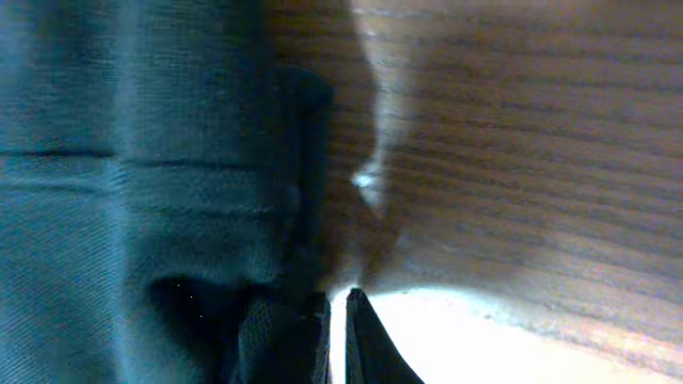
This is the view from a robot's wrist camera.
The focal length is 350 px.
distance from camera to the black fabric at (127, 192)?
Relative to the camera, the black fabric at (127, 192) sits at a depth of 3 in.

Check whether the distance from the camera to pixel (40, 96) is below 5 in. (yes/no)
yes

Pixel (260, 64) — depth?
In camera coordinates, pixel (260, 64) has a depth of 3 in.

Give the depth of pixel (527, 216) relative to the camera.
The image puts pixel (527, 216) at a depth of 3 in.

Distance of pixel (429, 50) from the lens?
The depth of pixel (429, 50) is 3 in.

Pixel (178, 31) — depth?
The range from the camera to pixel (178, 31) is 3 in.

